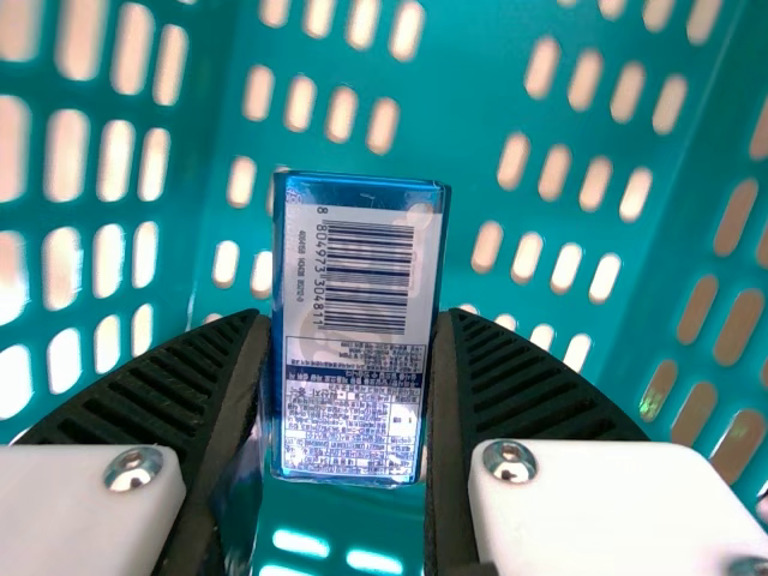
<question>Would cropping away the right half of the photo leave the part of the basket @ [593, 131] in it? Answer in JSON.</question>
<answer>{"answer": "no"}</answer>
<question>To push the basket @ [593, 131] aside, should the gripper travel along the right or left part of the frame? Answer in JSON.</question>
<answer>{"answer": "right"}</answer>
